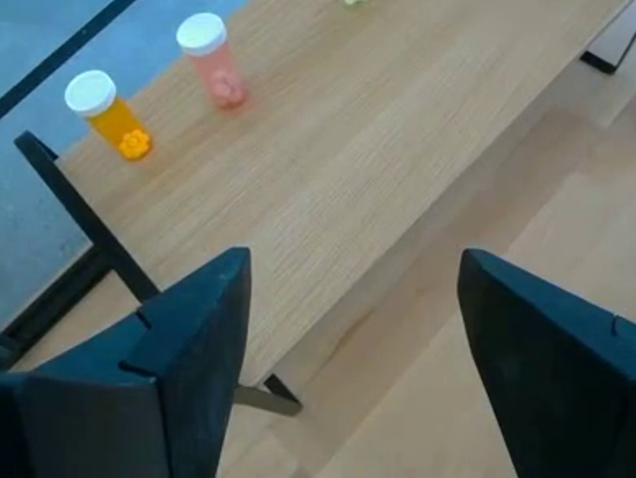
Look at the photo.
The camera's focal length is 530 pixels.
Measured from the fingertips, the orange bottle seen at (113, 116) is 23.2cm away.
